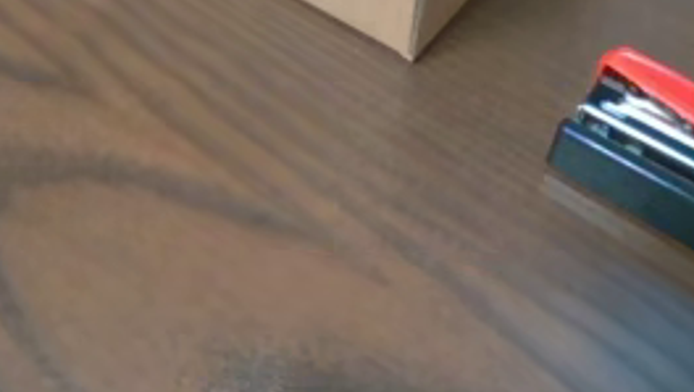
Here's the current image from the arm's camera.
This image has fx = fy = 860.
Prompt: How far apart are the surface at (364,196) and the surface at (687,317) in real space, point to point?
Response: 9.2 cm.

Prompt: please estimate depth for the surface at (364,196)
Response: 24.2 cm.

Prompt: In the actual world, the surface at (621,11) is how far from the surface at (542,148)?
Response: 6.5 cm.

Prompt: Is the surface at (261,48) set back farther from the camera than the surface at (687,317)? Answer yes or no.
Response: Yes.

